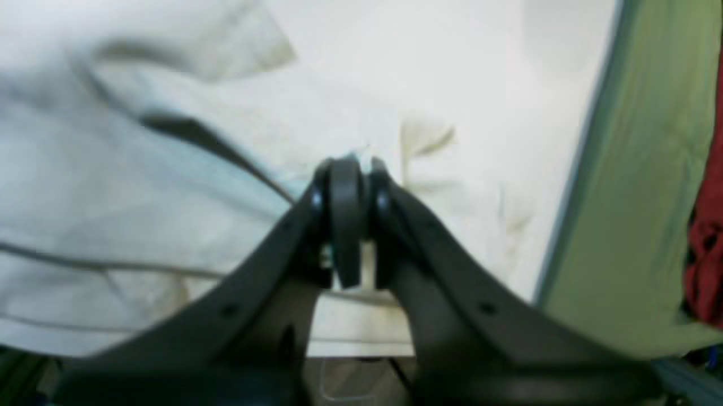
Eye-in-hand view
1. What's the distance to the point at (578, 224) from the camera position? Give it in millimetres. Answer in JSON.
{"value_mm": 250}
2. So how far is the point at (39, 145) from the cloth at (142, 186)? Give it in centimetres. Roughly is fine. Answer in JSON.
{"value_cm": 4}
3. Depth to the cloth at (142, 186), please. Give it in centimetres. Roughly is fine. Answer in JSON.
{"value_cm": 14}
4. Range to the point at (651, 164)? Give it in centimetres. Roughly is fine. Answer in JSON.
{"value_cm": 27}
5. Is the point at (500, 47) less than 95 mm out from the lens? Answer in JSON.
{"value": false}
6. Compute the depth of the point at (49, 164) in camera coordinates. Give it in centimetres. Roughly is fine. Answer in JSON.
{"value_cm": 13}
